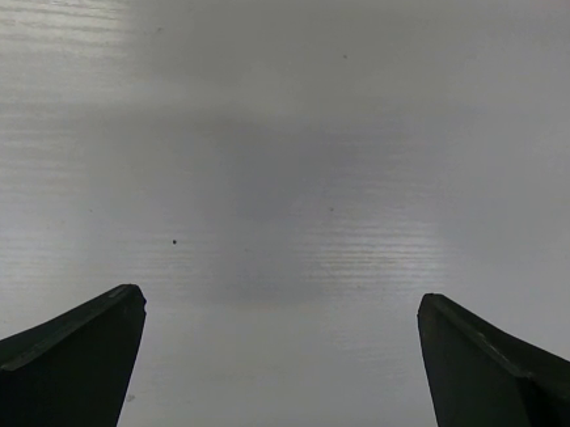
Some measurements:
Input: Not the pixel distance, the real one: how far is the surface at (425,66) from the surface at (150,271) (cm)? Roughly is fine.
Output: around 16 centimeters
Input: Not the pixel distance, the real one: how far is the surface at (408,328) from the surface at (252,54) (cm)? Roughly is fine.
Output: around 17 centimeters
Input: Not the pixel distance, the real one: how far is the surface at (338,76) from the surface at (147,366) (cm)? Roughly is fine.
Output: around 17 centimeters
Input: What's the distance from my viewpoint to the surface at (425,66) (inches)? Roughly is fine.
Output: around 9 inches
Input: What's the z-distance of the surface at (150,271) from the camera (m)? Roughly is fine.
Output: around 0.24 meters
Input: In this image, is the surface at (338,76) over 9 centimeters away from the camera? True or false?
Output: true
